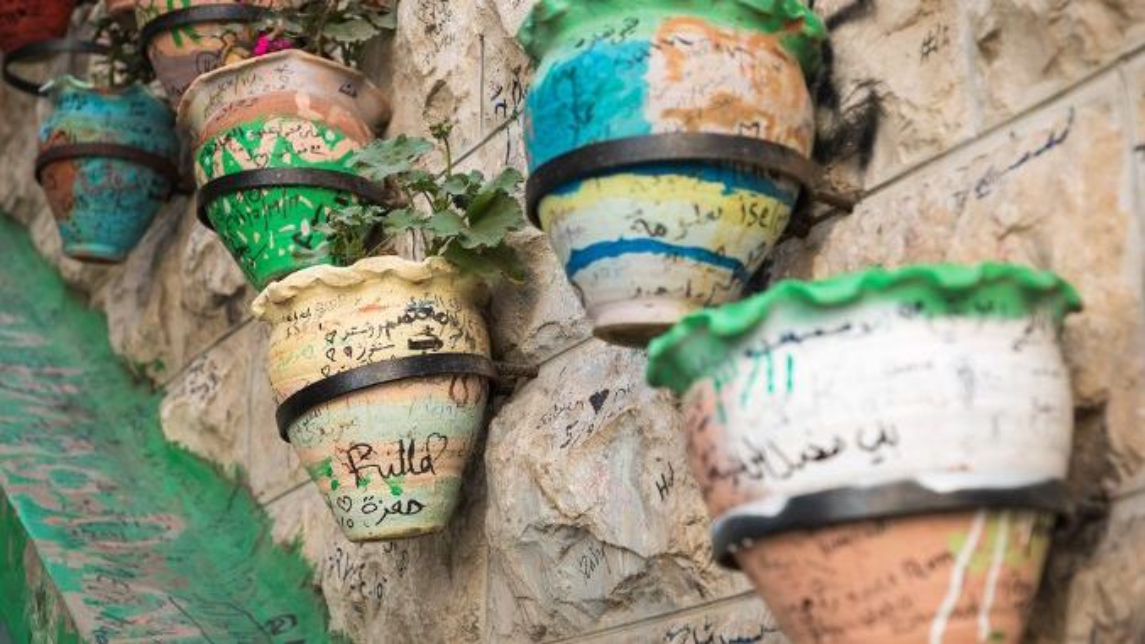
How far away from the viewer does the black metal ring holder at (875, 509) sit?
A: 0.63 meters
B: 1.37 meters

B

What's the camera depth reading for the pot rim at (836, 296)?
A: 1.39 meters
B: 0.80 meters

A

What's the z-distance of the spot at (946, 381) from the camera?
A: 1.38 meters
B: 6.65 meters
C: 3.03 meters
D: 0.63 meters

A

How far apart, point to point, are the spot at (946, 381) and the black metal ring holder at (875, 509)?
A: 0.06 meters
B: 0.08 meters
C: 0.04 meters

B

From the viewpoint of this shot, is the spot at (790, 185) under 1 meter away?
A: Yes
B: No

B

